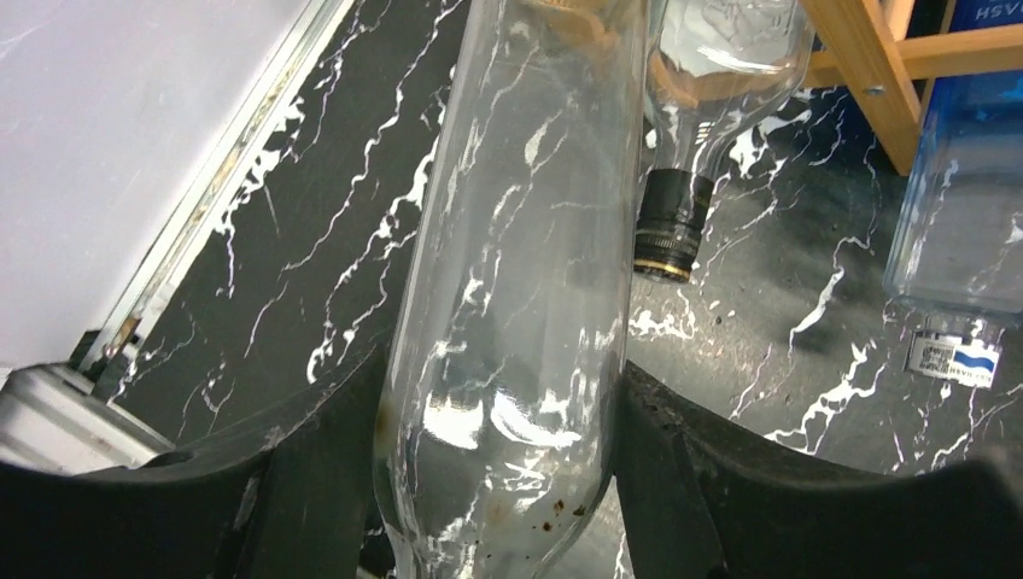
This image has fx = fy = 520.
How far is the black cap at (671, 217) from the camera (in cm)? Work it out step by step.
Physical span ≈ 4.7 cm
Opposite edges: (658, 276), (683, 171)
Span in the image = √((683 − 658)² + (276 − 171)²) = 108 px
Distance = focal length × physical span / span in the image = 520 × 4.7 / 108 = 22.6 cm
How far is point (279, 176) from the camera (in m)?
0.33
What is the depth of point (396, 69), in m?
0.33
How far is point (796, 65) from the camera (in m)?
0.21
